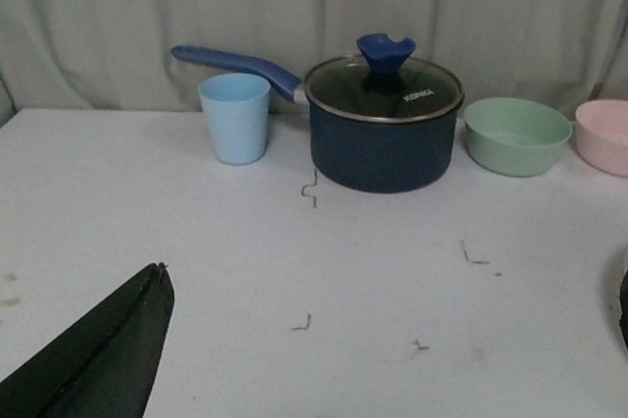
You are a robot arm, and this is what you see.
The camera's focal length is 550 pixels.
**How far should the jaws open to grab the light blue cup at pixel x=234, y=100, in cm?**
6.5 cm.

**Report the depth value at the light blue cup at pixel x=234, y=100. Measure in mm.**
627 mm.

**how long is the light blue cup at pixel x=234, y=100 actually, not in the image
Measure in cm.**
10.2 cm.

